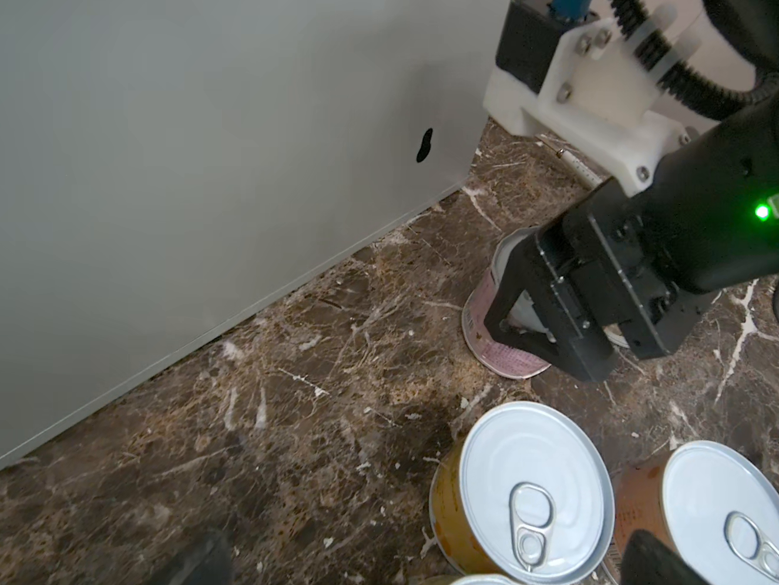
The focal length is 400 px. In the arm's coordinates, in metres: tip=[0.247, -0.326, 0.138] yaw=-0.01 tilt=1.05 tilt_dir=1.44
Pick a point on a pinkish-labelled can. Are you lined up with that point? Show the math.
Pinkish-labelled can: pixel (513, 363)
Going straight down, the gripper lands at: (368, 581)
Gap right in the image: about 0.085 m
Gap up in the image: about 0.115 m
Image right, in the arm's axes = (cos(yaw), sin(yaw)) = (cos(-0.01), sin(-0.01)) = (1.000, -0.010)
Image up, in the arm's axes = (-sin(yaw), cos(yaw)) = (0.010, 1.000)
Move = gap right * image right + gap up * image up = 0.085 * (1.000, -0.010) + 0.115 * (0.010, 1.000) = (0.086, 0.114) m
Goal = tip + move = (0.247, -0.326) + (0.086, 0.114) = (0.333, -0.212) m
Distance to move = sqrt(0.086^2 + 0.114^2) = 0.143 m
Lined up (within 0.02 m)? 0.143 >= 0.02, so no
